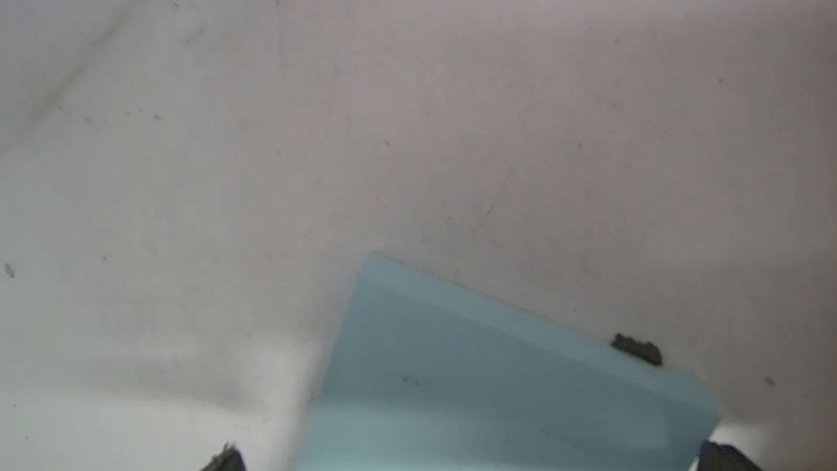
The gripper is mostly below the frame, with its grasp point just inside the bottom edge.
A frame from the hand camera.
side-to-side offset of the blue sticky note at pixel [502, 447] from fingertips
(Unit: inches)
0.3 right
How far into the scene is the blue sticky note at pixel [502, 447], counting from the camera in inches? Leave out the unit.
3.7
